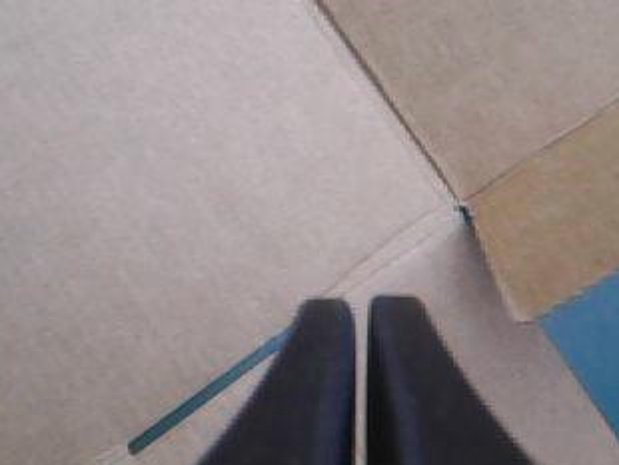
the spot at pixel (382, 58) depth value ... 30.3 centimeters
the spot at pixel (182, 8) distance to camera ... 29.6 centimeters
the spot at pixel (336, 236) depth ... 29.8 centimeters
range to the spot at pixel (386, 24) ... 30.3 centimeters
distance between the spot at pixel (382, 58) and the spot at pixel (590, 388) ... 11.8 centimeters
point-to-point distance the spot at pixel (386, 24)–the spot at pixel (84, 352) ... 13.1 centimeters
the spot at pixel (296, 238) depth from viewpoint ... 29.7 centimeters
